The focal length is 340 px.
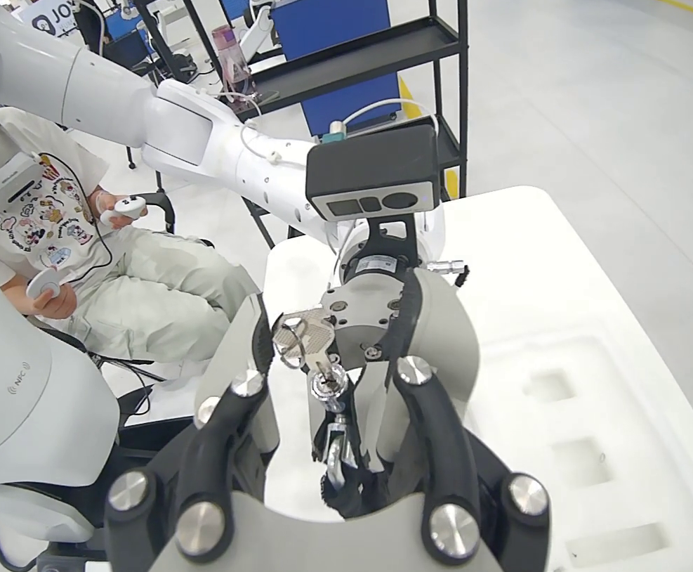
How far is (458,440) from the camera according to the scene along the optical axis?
0.234 ft

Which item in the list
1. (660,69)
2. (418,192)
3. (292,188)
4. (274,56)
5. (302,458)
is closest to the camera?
(418,192)

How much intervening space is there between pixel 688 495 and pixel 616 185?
1.259m

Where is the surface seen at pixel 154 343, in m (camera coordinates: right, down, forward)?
(-0.489, 0.144, 0.834)

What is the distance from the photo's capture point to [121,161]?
270.3cm

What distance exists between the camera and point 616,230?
1.108 metres

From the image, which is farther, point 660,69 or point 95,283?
point 660,69

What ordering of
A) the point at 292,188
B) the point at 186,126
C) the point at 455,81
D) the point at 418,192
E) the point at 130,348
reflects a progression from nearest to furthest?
the point at 418,192 < the point at 292,188 < the point at 186,126 < the point at 130,348 < the point at 455,81

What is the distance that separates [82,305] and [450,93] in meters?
2.032

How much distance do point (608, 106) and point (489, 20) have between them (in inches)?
55.87

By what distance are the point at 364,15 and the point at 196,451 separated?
2094mm

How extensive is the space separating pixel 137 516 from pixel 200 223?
206.8 cm

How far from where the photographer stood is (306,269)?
2.279 feet

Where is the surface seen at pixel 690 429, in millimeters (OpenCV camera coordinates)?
(386, 160, 344)

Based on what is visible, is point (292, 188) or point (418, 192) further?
point (292, 188)

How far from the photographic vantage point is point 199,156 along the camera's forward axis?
0.411 meters

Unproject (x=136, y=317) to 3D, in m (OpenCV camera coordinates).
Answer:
(-0.533, 0.079, 0.829)

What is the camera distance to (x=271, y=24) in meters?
2.433

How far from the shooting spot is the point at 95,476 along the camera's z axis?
18.77 inches

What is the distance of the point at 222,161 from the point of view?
0.394 m

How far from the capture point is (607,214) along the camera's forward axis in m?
1.154

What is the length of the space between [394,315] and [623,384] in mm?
380
